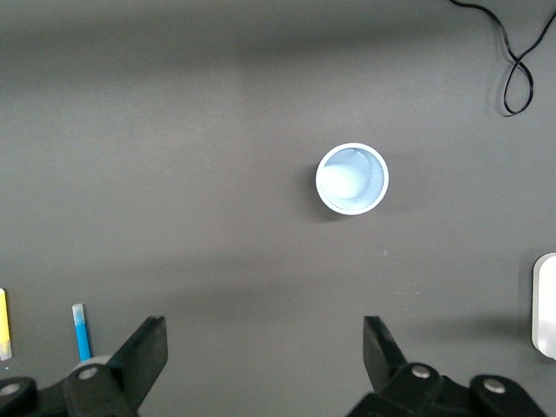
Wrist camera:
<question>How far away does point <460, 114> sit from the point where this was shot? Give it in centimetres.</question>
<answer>approx. 49.5 cm</answer>
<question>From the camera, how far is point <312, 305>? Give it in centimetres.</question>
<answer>approx. 55.9 cm</answer>
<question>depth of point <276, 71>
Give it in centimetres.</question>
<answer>approx. 50.4 cm</answer>
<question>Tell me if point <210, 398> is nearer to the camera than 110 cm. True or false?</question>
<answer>true</answer>
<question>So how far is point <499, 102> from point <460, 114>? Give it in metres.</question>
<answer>approx. 0.057 m</answer>
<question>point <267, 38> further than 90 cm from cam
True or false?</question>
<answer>false</answer>
